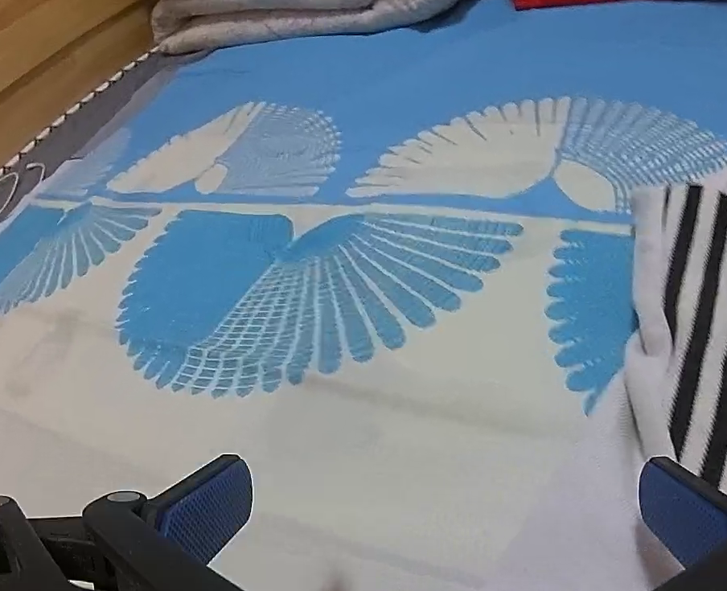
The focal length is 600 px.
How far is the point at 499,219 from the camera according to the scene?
336 millimetres

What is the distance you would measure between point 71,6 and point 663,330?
998 millimetres

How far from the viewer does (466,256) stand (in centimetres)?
31.9

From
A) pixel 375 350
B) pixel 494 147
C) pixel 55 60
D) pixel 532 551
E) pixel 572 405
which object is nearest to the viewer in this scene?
pixel 532 551

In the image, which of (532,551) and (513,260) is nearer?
(532,551)

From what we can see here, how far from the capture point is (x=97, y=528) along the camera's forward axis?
8.4cm

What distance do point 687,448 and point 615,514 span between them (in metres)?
0.04

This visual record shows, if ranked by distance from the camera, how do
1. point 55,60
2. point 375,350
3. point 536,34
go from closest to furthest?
point 375,350 < point 536,34 < point 55,60

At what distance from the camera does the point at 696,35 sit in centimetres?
47.3

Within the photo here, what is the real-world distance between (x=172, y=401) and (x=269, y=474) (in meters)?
0.09

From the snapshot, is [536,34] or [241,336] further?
[536,34]

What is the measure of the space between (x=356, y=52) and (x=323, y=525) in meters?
0.57

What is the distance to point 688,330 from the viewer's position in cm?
21.9

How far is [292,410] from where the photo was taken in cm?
27.6

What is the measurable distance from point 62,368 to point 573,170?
0.36m

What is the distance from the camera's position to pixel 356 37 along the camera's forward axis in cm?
69.6

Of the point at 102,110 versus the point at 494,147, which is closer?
the point at 494,147

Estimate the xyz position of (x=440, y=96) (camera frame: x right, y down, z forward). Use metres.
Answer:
(0.062, -0.171, 0.494)

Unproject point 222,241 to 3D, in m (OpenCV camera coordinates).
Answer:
(-0.100, -0.038, 0.416)

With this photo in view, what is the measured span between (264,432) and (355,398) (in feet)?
0.15

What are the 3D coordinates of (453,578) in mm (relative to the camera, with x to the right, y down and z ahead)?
(29, 98, 191)

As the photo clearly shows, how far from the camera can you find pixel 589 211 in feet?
1.04

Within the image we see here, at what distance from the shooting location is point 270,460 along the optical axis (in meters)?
0.26
